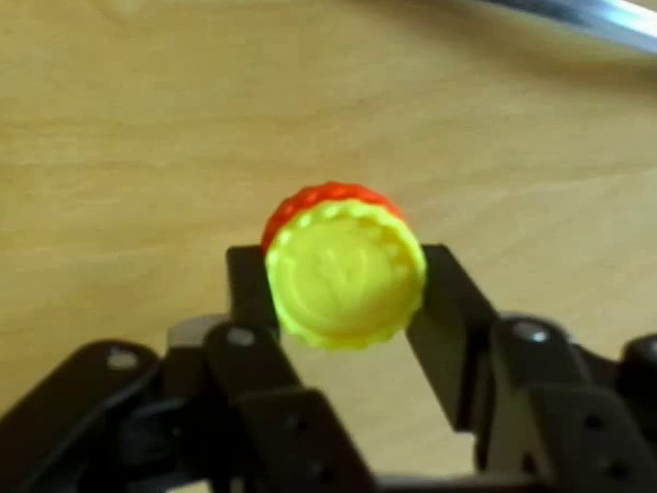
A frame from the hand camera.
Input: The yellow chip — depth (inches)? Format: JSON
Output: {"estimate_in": 6.3}
